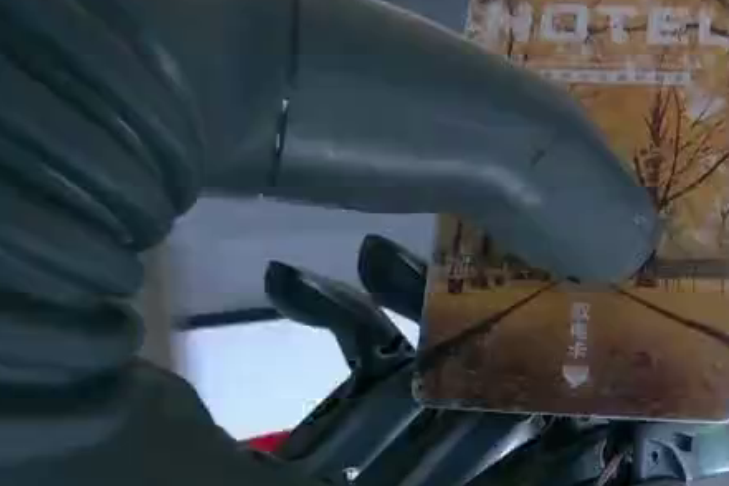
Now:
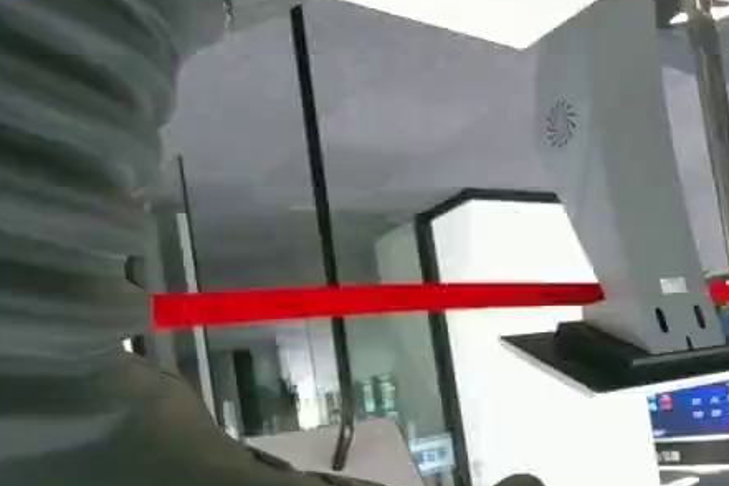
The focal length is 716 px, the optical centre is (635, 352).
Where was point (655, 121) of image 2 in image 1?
out of view
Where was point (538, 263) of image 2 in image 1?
out of view
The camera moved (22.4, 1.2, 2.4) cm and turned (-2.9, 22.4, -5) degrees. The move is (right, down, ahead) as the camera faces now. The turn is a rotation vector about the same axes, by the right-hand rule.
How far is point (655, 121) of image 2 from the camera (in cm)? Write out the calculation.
Match in image 1: out of view, so can't triangulate
Depth ~ 135.8 cm
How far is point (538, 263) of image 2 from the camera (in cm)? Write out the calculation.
Match in image 1: out of view, so can't triangulate
Depth ~ 359.7 cm
